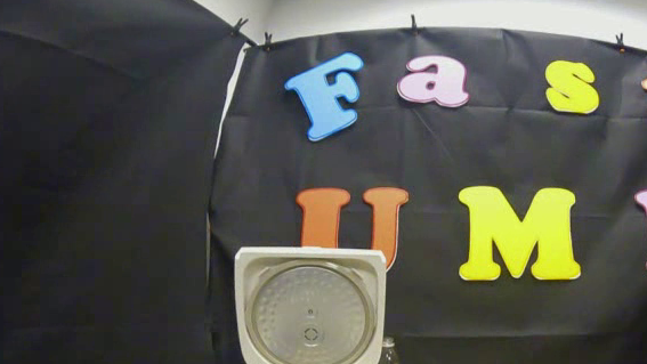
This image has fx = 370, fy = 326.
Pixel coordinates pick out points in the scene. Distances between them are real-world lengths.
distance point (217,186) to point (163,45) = 20.9 inches
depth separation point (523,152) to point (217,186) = 7.6 inches
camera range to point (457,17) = 45.0 inches
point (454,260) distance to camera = 33.2 inches
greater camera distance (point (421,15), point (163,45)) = Point (421,15)
